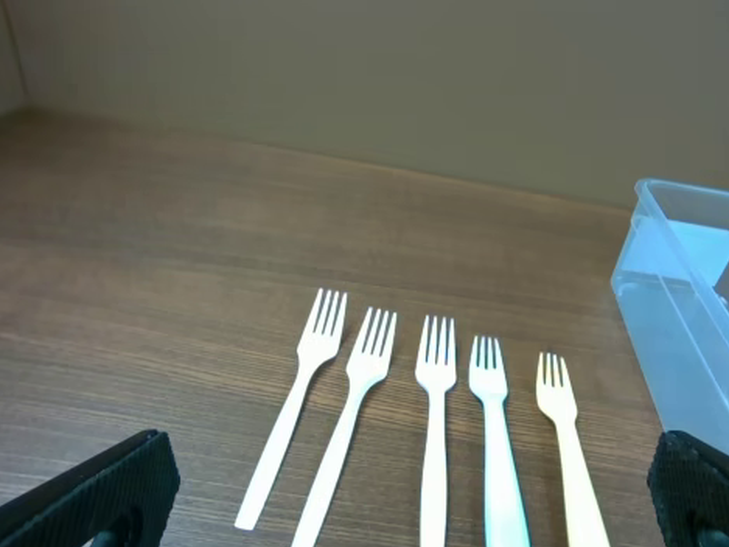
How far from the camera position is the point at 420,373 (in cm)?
33.7

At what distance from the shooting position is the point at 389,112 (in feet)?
1.930

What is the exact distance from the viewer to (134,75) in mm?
631

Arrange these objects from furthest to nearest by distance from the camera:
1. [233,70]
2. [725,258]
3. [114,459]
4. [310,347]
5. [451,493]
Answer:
[233,70] → [725,258] → [310,347] → [451,493] → [114,459]

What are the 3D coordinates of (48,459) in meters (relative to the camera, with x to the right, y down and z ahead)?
(-0.160, 0.095, 0.273)

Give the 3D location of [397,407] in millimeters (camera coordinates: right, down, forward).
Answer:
(21, 84, 315)

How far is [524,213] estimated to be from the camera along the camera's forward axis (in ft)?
1.817

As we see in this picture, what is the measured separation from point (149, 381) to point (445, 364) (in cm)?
18.7

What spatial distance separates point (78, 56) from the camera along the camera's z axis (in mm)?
632

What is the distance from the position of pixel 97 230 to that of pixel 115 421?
0.712ft

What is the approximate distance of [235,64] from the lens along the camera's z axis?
1.958 feet

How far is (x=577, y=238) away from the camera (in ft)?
1.695

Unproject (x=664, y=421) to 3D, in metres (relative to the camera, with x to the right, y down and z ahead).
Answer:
(0.200, 0.099, 0.314)

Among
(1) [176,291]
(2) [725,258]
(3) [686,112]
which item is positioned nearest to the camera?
(1) [176,291]

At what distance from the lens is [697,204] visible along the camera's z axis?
15.77 inches

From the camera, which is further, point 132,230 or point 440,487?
point 132,230

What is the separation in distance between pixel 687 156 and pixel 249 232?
48.8cm

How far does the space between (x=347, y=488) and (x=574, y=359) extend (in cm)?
19.6

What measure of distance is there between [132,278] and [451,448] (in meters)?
0.269

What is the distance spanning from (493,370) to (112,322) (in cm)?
26.2

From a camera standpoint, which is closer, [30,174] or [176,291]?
[176,291]

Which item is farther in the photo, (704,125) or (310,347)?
(704,125)

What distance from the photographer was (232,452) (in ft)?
0.923
